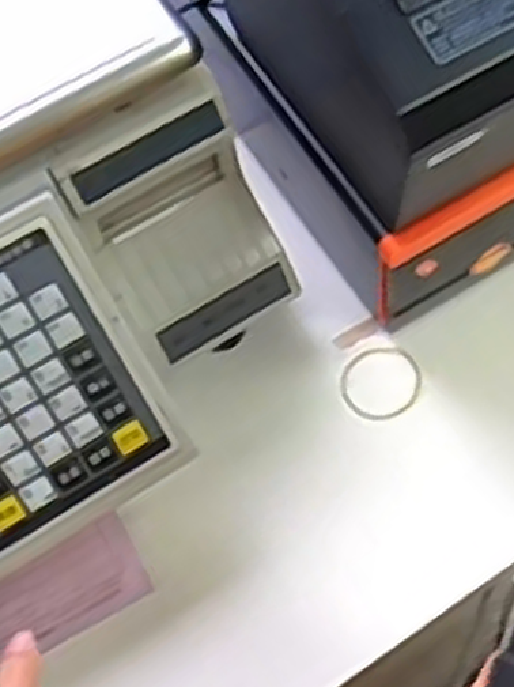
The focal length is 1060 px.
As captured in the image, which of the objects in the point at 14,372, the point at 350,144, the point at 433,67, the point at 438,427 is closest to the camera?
the point at 433,67

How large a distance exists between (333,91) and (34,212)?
157 mm

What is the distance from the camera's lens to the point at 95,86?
1.534 ft

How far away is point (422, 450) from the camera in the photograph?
584mm

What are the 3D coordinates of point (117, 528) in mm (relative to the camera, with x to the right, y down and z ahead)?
(-73, 97, 569)

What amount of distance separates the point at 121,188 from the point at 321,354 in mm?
169

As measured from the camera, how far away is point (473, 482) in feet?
1.876

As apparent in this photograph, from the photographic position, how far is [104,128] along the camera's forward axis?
18.74 inches

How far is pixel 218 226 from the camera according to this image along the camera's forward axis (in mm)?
548

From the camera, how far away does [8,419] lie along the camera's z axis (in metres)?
0.480

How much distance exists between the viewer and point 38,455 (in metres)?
0.488

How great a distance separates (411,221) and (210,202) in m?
0.105

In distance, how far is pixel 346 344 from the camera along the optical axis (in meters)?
0.608

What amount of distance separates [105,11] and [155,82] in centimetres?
4.1

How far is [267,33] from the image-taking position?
0.545m

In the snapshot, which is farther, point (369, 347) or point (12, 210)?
point (369, 347)

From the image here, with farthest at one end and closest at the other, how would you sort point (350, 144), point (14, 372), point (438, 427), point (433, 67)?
point (438, 427)
point (350, 144)
point (14, 372)
point (433, 67)

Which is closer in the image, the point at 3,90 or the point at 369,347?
the point at 3,90

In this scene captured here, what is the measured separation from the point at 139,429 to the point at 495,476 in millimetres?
197

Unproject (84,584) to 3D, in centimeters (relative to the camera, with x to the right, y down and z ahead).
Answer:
(-8.8, 12.4, 56.1)

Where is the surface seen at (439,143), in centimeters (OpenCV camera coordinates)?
(7.7, -8.4, 44.0)

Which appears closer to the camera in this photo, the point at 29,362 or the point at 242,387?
the point at 29,362

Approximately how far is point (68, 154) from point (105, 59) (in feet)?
0.148
